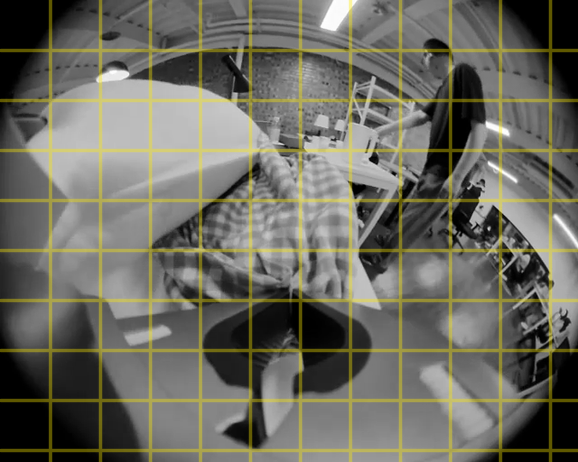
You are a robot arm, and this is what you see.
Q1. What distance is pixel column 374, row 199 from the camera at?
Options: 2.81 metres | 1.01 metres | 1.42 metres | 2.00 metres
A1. 2.00 metres

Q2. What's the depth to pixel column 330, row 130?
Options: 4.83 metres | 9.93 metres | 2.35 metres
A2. 2.35 metres

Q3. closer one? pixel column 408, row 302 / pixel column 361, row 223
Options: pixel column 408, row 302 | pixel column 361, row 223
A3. pixel column 408, row 302

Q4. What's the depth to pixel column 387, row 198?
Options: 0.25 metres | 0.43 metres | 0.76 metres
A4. 0.76 metres

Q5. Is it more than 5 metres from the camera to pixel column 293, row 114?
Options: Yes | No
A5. No

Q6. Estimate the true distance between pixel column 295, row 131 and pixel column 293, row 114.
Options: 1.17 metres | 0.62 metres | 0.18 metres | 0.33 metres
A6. 0.33 metres

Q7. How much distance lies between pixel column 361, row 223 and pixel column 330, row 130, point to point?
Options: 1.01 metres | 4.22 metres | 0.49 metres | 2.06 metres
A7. 2.06 metres

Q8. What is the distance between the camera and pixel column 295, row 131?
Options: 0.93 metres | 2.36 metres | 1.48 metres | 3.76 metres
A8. 2.36 metres

